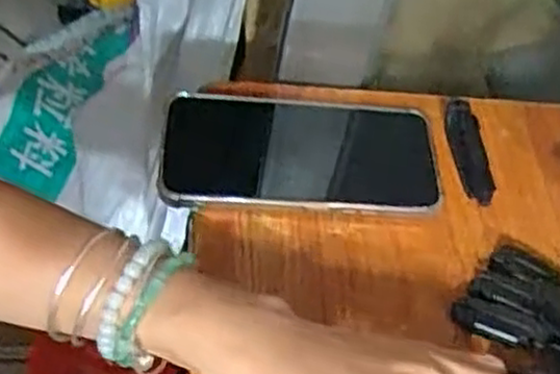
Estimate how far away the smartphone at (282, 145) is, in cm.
47.2
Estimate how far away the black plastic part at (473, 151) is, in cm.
49.3
